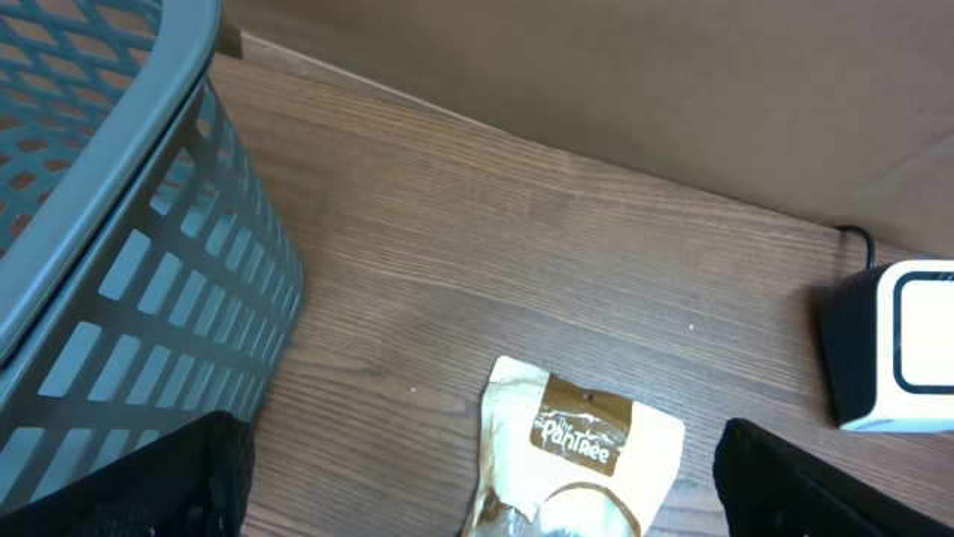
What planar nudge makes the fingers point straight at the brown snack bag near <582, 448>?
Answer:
right: 0.076 meters; down: 0.203 meters
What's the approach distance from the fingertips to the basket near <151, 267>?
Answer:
approximately 0.096 meters
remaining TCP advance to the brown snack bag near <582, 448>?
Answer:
approximately 0.192 meters
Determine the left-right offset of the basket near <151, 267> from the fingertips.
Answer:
left: 0.126 meters
